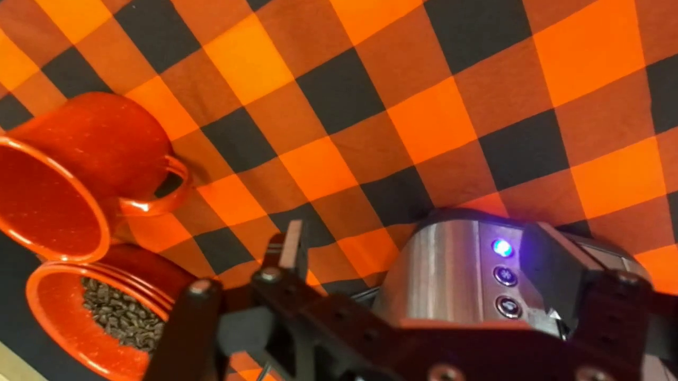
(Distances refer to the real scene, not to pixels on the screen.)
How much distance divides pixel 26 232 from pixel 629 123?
35.8cm

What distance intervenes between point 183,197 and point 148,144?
0.141ft

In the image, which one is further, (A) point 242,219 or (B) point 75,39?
(A) point 242,219

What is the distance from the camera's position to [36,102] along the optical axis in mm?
283

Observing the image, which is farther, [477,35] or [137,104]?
[137,104]

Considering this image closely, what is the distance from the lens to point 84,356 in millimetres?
372

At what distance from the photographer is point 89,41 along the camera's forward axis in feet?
0.796

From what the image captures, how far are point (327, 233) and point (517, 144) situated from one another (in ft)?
0.467

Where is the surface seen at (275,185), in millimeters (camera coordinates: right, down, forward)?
(-46, -4, 275)

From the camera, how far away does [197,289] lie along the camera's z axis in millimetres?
105

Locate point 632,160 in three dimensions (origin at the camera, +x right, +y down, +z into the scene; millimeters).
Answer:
(156, -17, 207)

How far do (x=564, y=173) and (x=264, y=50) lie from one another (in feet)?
0.604

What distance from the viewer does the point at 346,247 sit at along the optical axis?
293 millimetres

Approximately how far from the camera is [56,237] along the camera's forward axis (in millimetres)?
256

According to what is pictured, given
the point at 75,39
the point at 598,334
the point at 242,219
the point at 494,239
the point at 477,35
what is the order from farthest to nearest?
the point at 242,219
the point at 75,39
the point at 494,239
the point at 477,35
the point at 598,334

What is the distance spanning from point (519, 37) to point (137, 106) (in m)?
0.235

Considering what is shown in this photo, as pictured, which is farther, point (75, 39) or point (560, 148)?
point (75, 39)

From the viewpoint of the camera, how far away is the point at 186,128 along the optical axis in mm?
265

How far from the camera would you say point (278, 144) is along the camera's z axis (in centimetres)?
25.5

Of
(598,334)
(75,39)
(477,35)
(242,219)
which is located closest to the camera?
(598,334)

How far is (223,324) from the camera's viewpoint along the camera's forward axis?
103 mm

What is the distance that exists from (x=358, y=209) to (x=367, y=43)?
111mm

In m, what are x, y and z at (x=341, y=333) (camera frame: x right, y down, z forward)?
(0.000, 0.031, 0.086)
